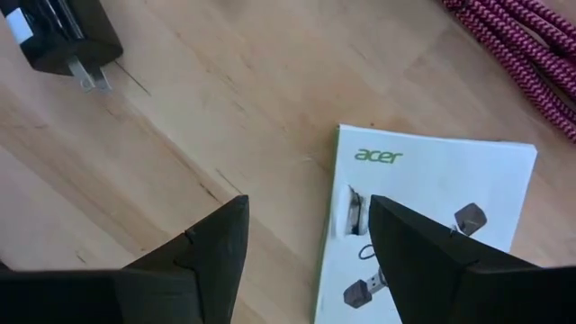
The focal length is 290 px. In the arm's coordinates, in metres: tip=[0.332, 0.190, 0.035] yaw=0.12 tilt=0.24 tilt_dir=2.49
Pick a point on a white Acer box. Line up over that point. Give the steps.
White Acer box: pixel (448, 176)
Spot straight below the gripper: (321, 180)
Offset right in the image ~ 0.058 m
Offset up in the image ~ 0.007 m
Image right, in the arm's axes = (cos(yaw), sin(yaw)) = (cos(0.12), sin(0.12)) = (0.993, 0.120)
Image up, in the arm's axes = (-sin(yaw), cos(yaw)) = (-0.120, 0.993)
Move = offset right * image right + offset up * image up = 0.058 * (0.993, 0.120) + 0.007 * (-0.120, 0.993) = (0.057, 0.014) m
Target = tip + move = (0.332, 0.190) + (0.057, 0.014) = (0.389, 0.204) m
Length of the move = sqrt(0.057**2 + 0.014**2) = 0.059 m
Lined up to begin with (within 0.02 m)? 0.059 >= 0.02, so no
